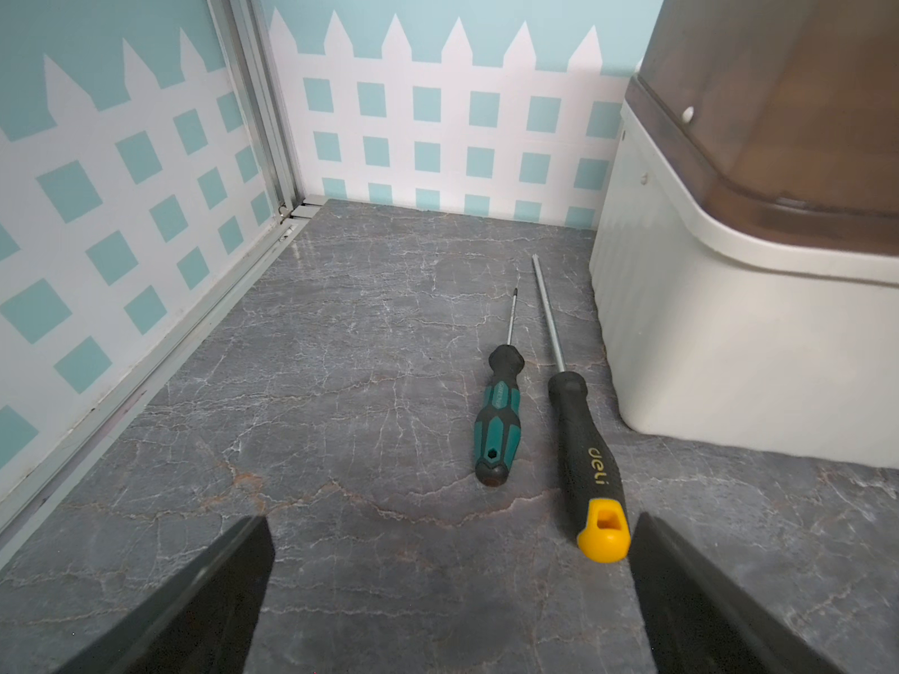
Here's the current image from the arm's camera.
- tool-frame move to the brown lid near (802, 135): right: 0.108 m / up: 0.085 m / forward: 0.065 m
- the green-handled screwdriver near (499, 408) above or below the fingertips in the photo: above
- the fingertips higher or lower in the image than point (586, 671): higher
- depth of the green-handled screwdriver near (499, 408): 0.211 m
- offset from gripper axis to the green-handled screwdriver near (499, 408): right: 0.029 m / down: 0.045 m
